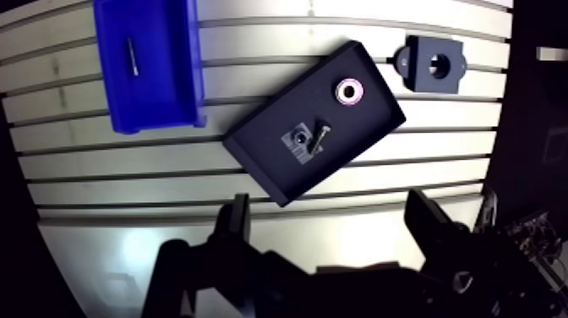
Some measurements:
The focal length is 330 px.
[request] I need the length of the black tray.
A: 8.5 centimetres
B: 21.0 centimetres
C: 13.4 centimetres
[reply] B
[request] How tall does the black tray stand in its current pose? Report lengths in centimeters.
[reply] 2.9 centimetres
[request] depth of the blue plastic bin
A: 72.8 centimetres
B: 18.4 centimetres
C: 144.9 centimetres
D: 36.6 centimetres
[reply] D
